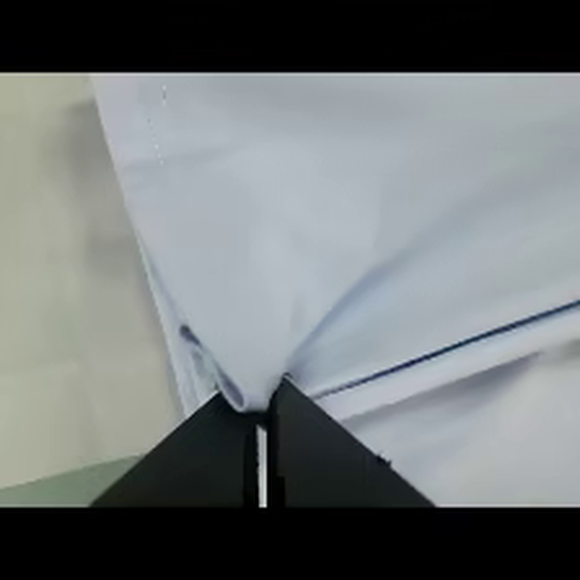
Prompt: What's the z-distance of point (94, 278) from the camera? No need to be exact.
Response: About 20cm

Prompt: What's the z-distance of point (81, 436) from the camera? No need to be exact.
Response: About 21cm

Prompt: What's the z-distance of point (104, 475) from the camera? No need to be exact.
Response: About 22cm

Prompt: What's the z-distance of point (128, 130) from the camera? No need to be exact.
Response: About 19cm

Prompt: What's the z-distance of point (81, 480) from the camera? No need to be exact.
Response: About 21cm

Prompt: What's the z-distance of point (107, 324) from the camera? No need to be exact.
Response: About 20cm

